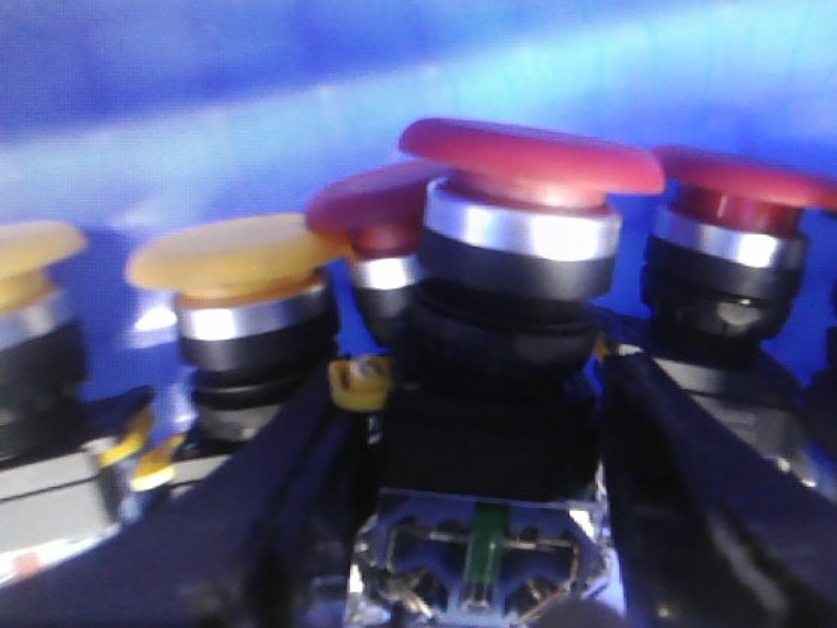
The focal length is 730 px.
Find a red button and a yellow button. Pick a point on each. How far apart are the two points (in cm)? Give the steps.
Red button: at (726, 191), depth ≈ 13.3 cm
Yellow button: at (259, 254), depth ≈ 13.0 cm
Offset in the image plane ≈ 8.4 cm
Depth offset = 13.3 - 13.0 = 0.3 cm
Total distance = sqrt(offset in the image plane^2 + depth offset^2) = sqrt(8.4^2 + 0.3^2) = 8.4 cm
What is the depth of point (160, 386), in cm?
16.4
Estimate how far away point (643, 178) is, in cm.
10.1
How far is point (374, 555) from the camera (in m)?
0.108
